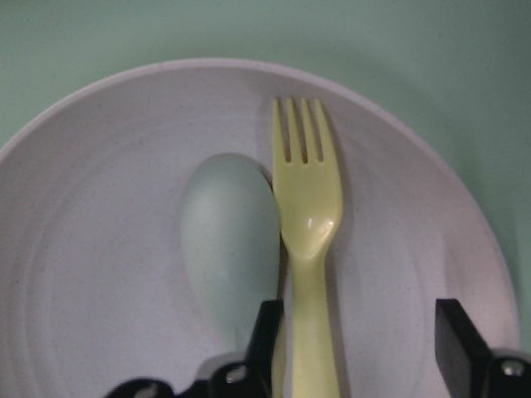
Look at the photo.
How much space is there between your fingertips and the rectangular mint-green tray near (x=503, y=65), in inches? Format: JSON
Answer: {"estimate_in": 4.2}
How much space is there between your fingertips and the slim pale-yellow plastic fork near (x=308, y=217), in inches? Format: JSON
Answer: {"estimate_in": 1.6}
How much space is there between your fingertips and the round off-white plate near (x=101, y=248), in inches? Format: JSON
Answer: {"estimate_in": 3.9}
